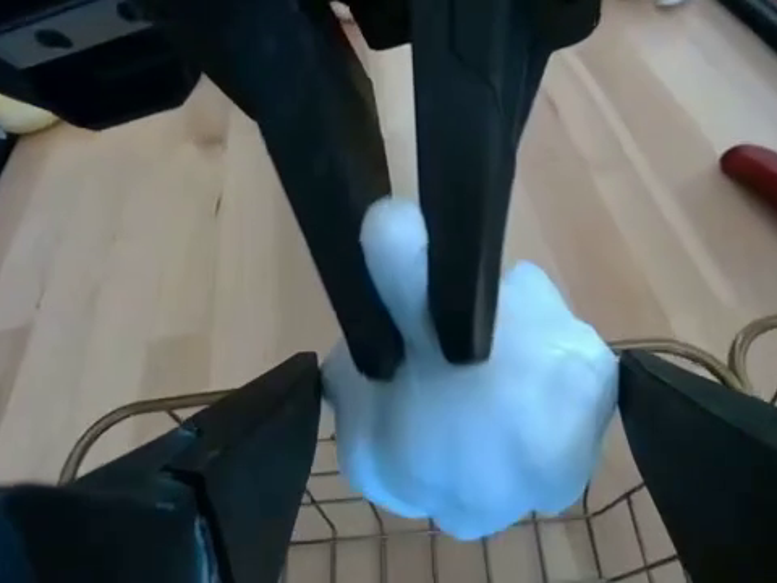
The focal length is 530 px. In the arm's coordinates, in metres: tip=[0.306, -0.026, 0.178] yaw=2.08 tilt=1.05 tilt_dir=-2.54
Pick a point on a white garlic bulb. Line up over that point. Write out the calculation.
White garlic bulb: at (479, 407)
Spot straight below the gripper: (463, 378)
Error right in the image ≈ 0.003 m
Error up in the image ≈ -0.015 m
Image right, in the arm's axes = (cos(yaw), sin(yaw)) = (cos(2.08), sin(2.08)) = (-0.487, 0.873)
Image up, in the arm's axes = (-sin(yaw), cos(yaw)) = (-0.873, -0.487)
Move = error right · image right + error up · image up = 0.003 · (-0.487, 0.873) + (-0.015) · (-0.873, -0.487) = (0.012, 0.010) m
New position = tip + move = (0.306, -0.026) + (0.012, 0.010) = (0.318, -0.016) m
Length of the move = √(0.012² + 0.010²) = 0.016 m
Lined up before moving (within 0.02 m)? 0.016 < 0.02, so yes
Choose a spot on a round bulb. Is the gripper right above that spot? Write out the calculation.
Round bulb: at (528, 373)
Spot straight below the gripper: (463, 378)
Error right in the image ≈ 0.011 m
Error up in the image ≈ -0.011 m
Image right, in the arm's axes = (cos(yaw), sin(yaw)) = (cos(2.08), sin(2.08)) = (-0.487, 0.873)
Image up, in the arm's axes = (-sin(yaw), cos(yaw)) = (-0.873, -0.487)
Move = error right · image right + error up · image up = 0.011 · (-0.487, 0.873) + (-0.011) · (-0.873, -0.487) = (0.004, 0.015) m
New position = tip + move = (0.306, -0.026) + (0.004, 0.015) = (0.310, -0.011) m
Length of the move = √(0.004² + 0.015²) = 0.016 m
Lined up (within 0.02 m)? 0.016 < 0.02, so yes
